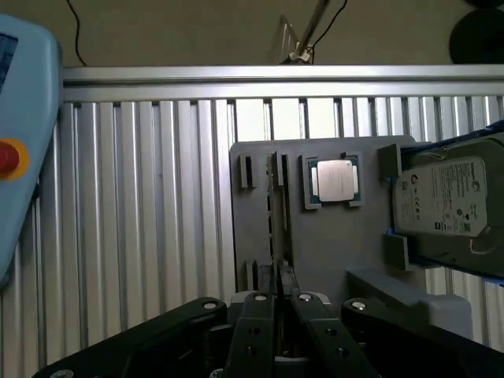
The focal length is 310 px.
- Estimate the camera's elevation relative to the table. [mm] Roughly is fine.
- about 331 millimeters
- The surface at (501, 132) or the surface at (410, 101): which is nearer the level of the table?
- the surface at (410, 101)
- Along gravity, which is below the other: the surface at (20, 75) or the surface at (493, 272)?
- the surface at (20, 75)
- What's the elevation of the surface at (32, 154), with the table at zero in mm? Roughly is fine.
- about 44 millimeters
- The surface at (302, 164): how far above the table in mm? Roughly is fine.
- about 21 millimeters
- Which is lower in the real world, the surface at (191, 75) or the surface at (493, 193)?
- the surface at (191, 75)
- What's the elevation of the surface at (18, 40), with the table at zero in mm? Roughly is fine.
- about 48 millimeters
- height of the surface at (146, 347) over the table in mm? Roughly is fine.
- about 246 millimeters
